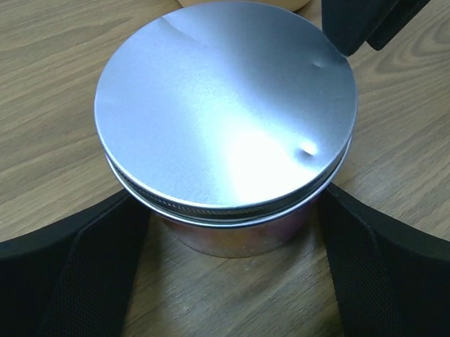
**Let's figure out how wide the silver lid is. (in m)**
roughly 0.077 m

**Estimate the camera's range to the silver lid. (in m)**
Roughly 0.094 m from the viewpoint.

